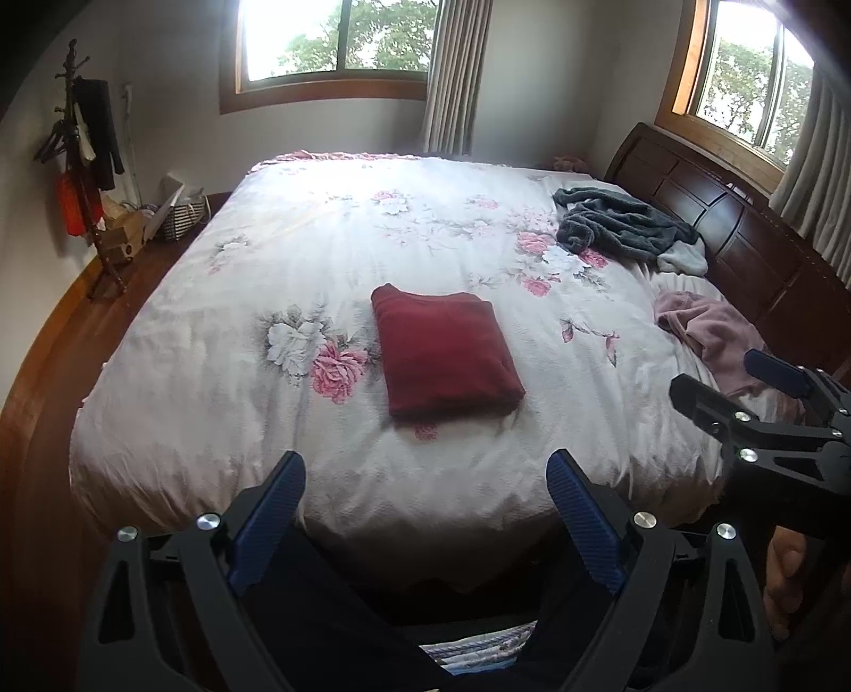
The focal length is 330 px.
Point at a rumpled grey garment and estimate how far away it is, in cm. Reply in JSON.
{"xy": [623, 224], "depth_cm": 98.9}
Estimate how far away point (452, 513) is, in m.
0.444
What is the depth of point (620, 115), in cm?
143.6
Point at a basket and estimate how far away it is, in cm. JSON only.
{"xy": [184, 213], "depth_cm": 165.2}
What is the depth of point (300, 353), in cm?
58.6
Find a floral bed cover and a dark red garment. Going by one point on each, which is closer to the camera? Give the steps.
Floral bed cover: pixel (319, 256), depth ≈ 82.5 cm
Dark red garment: pixel (447, 354), depth ≈ 57.3 cm
Depths: 57.3 < 82.5
Closer to the camera: dark red garment
